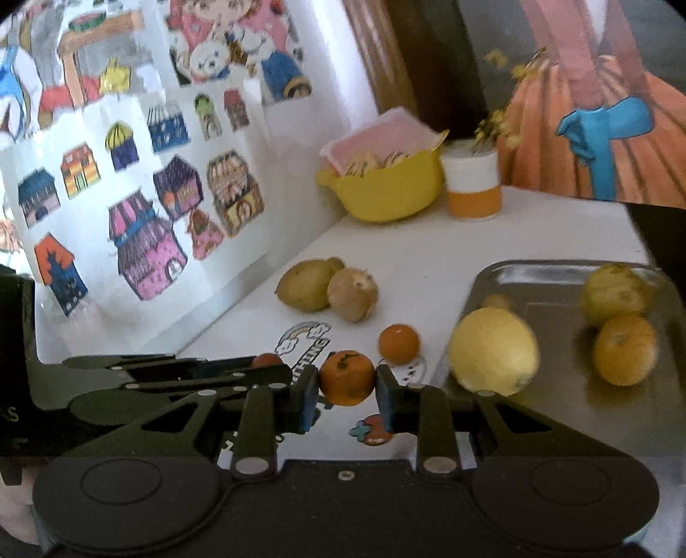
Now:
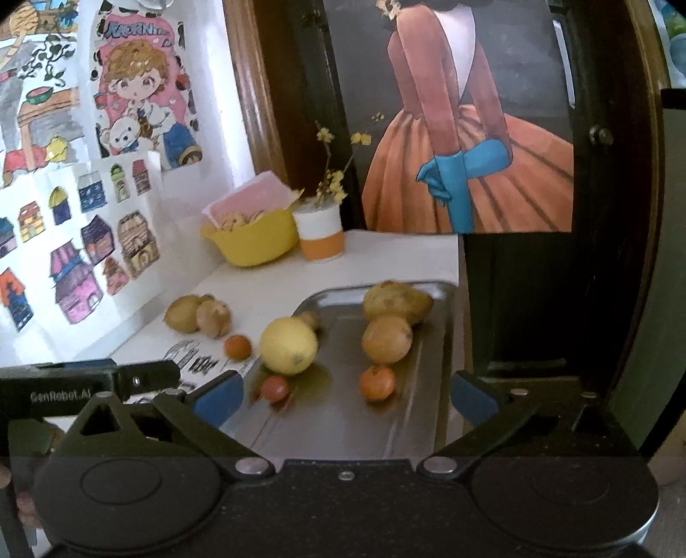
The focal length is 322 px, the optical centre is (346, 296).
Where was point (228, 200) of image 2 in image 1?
[353, 139]
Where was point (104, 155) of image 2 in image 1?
[183, 83]
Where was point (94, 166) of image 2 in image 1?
[170, 95]
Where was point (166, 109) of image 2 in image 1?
[262, 34]
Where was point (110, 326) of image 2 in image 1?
[198, 300]
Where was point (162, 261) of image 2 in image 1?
[268, 214]
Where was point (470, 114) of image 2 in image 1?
[611, 66]
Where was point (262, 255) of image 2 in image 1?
[399, 208]
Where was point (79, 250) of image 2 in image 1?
[153, 202]
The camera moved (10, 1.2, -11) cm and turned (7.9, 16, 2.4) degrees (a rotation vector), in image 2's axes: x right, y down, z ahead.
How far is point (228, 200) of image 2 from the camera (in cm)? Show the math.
Same point in image 1: (353, 139)
Lens distortion: too large to triangulate
Estimated depth ≈ 57.7 cm
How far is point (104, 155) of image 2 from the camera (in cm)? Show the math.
Same point in image 1: (183, 83)
Lens distortion: too large to triangulate
Estimated depth ≈ 37.2 cm
